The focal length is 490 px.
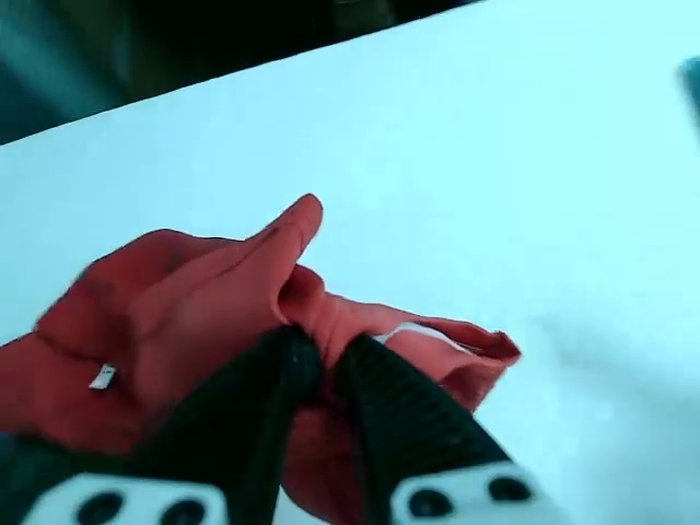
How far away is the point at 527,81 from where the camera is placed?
42.6 centimetres

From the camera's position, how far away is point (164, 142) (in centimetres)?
47.2

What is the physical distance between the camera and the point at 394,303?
37.2cm

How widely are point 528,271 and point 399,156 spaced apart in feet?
0.47

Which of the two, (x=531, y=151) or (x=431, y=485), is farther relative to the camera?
(x=531, y=151)

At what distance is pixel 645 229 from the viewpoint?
360 mm

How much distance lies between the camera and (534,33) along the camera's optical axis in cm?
44.3

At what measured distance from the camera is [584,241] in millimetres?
365

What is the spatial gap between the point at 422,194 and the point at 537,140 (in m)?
0.10

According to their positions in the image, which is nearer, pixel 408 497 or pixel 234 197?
pixel 408 497

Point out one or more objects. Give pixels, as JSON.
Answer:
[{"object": "red shirt", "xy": [186, 296]}]

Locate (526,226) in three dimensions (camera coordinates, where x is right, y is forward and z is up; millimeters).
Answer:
(135, 378, 28)

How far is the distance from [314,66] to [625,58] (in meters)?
0.27

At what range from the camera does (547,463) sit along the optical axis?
31.7 centimetres

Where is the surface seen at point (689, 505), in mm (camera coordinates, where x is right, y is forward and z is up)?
(206, 296, -147)

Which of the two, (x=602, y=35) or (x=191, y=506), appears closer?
(x=191, y=506)

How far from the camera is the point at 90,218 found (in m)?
0.45

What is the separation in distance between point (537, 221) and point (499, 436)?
161 millimetres
